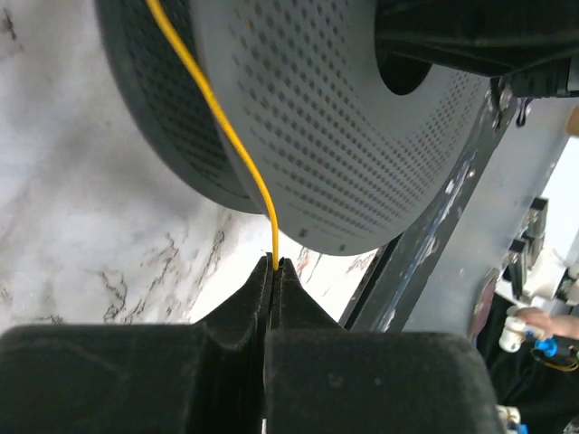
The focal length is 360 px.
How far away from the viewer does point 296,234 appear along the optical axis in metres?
0.135

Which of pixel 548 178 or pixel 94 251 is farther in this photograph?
pixel 548 178

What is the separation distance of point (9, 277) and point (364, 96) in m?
0.146

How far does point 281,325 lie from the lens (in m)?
0.079

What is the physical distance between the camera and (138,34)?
129mm

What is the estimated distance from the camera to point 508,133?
50.0cm

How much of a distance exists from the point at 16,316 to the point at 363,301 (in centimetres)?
28.6

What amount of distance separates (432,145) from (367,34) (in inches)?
3.26

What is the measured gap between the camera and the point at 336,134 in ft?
0.425

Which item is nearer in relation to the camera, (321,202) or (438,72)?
(321,202)

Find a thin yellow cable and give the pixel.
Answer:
(225,127)

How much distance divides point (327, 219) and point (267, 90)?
6.0 cm

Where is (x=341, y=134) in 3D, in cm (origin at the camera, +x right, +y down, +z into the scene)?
(1.8, -3.2, 13.2)

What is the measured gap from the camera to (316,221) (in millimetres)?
140

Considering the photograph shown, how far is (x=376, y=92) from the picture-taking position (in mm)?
138

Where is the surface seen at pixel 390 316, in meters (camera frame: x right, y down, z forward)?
(0.111, 0.108, 0.397)

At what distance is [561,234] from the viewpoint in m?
1.012

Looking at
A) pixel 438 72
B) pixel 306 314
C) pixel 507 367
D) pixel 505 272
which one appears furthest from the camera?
pixel 507 367
